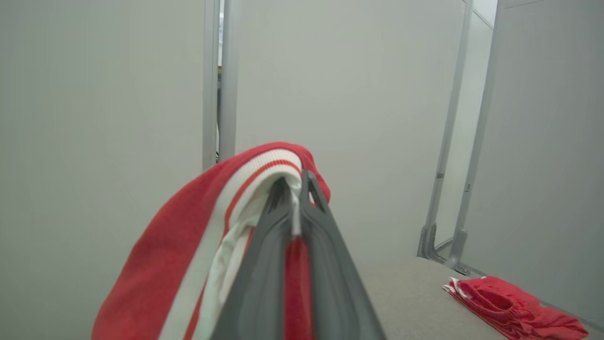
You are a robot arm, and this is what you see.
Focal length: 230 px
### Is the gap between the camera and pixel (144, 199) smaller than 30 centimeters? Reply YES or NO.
NO

